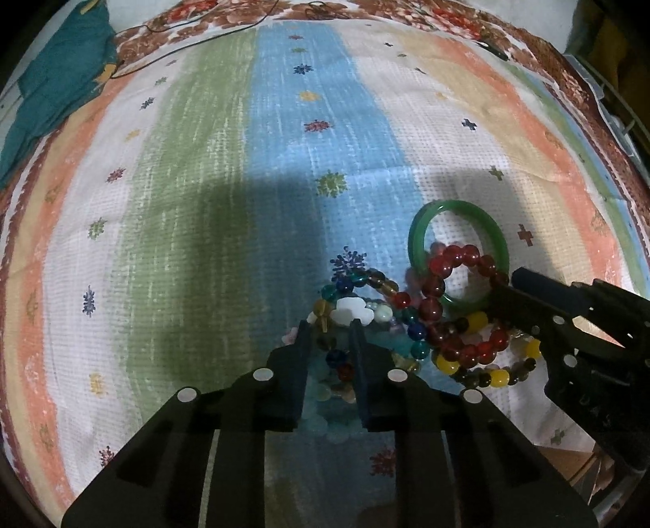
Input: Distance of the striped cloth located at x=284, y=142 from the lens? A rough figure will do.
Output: about 17 cm
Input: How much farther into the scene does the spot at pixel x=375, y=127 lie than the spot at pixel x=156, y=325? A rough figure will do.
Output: about 6 cm
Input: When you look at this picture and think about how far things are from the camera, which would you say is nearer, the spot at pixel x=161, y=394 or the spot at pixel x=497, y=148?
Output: the spot at pixel x=161, y=394
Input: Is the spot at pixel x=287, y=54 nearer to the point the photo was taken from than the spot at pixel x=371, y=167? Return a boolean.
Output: false
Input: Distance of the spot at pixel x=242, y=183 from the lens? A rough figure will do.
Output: about 16 cm
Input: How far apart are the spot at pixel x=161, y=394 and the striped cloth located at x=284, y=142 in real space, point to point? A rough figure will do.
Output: about 19 cm
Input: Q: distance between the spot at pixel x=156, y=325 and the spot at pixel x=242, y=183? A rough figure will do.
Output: about 11 cm
